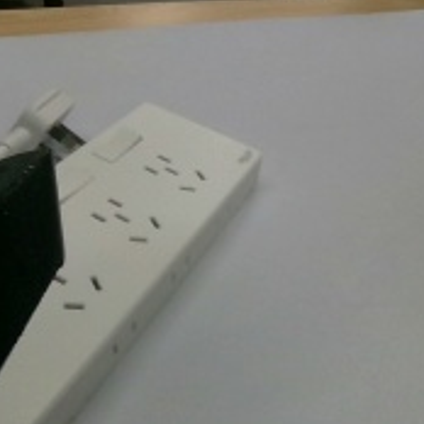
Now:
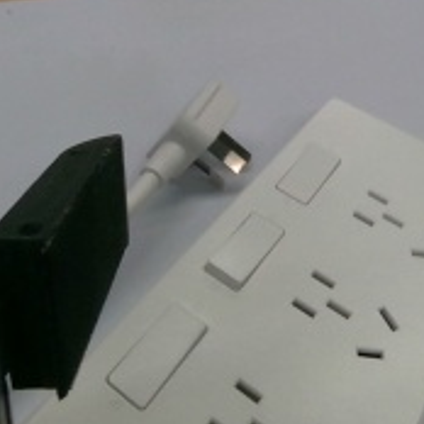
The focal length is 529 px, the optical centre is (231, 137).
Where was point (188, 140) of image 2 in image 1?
[32, 125]
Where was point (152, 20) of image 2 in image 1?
[22, 58]
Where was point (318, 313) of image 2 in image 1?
[107, 219]
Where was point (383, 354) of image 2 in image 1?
[147, 240]
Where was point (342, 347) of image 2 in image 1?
[120, 236]
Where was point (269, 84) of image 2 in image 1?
[109, 100]
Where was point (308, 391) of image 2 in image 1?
[92, 258]
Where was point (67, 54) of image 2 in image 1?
out of view
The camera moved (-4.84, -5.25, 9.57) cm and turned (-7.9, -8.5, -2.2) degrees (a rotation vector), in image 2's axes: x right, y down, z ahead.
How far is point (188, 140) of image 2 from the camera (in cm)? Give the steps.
Same point in image 1: (32, 125)
Lens distortion: small
Without the rotation = (32, 125) rotated by (7.9, 8.5, 2.2) degrees = (117, 47)
Shift in y = 47 - 140 = -93 px
Pixels from centre = 47 - 137 = -90 px
Depth = (focal length × move down - pixels from centre × move ahead) / shift = (529 × (-5.25) - (-90) × 9.57) / (-93) = (-2777.25 - (-861.3)) / (-93) = -1915.95 / (-93) = 20.6 cm
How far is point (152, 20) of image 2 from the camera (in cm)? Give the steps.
Same point in image 1: (22, 58)
Lens distortion: small
Without the rotation = (22, 58) rotated by (7.9, 8.5, 2.2) degrees = (108, -20)
Shift in x = 108 - 152 = -44 px
Pixels from centre = 108 - 231 = -123 px
Depth = (focal length × move right - pixels from centre × move ahead) / shift = (529 × (-4.84) - (-123) × 9.57) / (-44) = (-2560.36 - (-1177.11)) / (-44) = -1383.25 / (-44) = 31.4 cm
